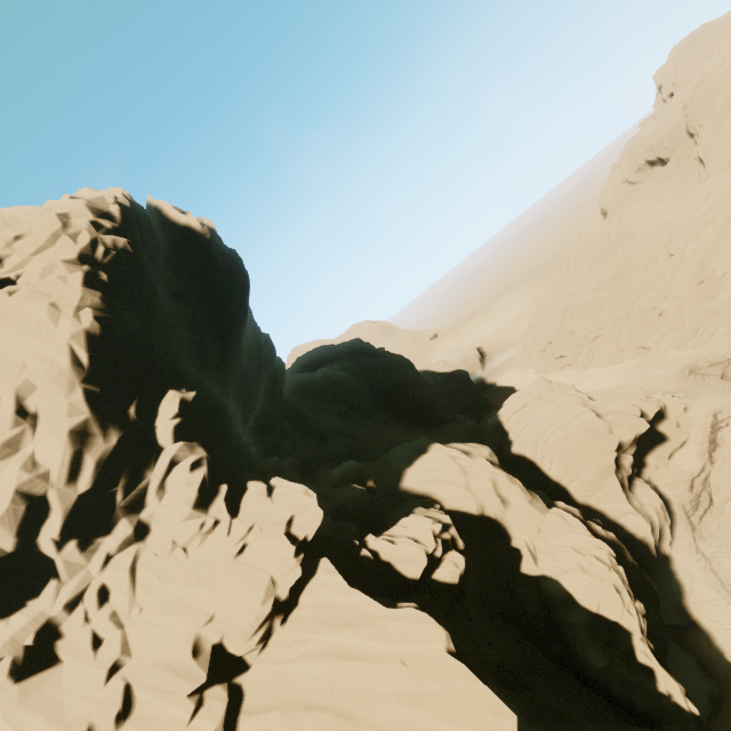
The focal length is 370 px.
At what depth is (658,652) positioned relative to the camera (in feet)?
57.3

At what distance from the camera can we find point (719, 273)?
136 feet

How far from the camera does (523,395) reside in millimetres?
36094

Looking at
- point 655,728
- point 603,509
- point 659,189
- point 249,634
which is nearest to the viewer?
point 249,634

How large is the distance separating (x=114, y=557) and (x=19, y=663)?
12.3ft

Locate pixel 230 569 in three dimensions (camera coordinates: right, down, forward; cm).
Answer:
(-507, 764, 1370)

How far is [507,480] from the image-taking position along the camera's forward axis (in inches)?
915

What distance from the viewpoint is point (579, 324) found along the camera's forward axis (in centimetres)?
5216

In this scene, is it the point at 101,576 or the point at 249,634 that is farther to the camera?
the point at 101,576

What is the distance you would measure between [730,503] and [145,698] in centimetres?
3626

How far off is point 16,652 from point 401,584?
44.4 ft

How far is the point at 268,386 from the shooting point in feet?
101

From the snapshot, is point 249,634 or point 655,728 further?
point 655,728

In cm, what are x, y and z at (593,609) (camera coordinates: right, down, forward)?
(1072, 1147, 1719)

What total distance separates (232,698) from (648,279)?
195 ft

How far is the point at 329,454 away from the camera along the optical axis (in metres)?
27.5

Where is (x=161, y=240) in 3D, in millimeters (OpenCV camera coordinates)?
(-12359, -7582, 22156)

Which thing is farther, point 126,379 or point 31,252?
point 31,252

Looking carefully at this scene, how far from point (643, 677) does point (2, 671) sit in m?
24.1

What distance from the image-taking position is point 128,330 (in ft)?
48.2

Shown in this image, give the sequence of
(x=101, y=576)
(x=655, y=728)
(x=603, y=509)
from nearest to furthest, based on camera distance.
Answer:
(x=101, y=576) → (x=655, y=728) → (x=603, y=509)

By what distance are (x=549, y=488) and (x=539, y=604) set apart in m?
13.4

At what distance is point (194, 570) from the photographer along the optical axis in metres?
13.9
